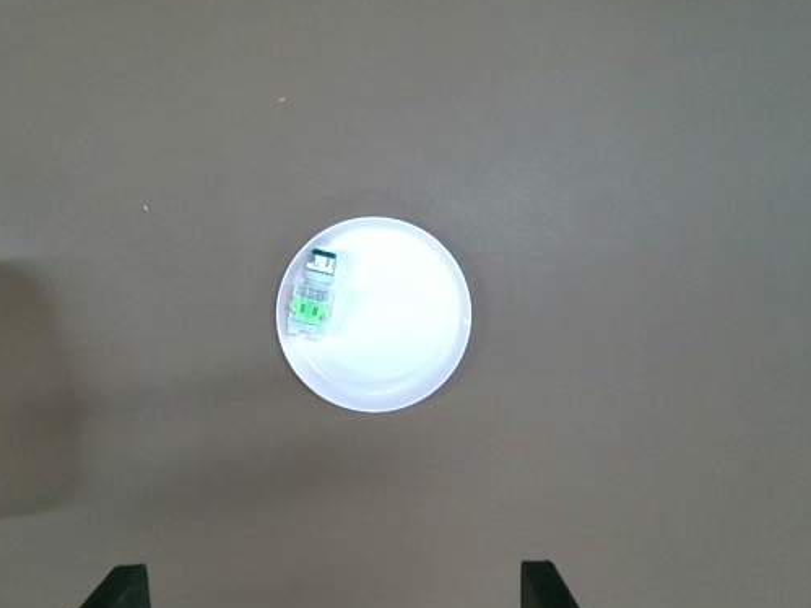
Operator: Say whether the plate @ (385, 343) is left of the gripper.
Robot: No
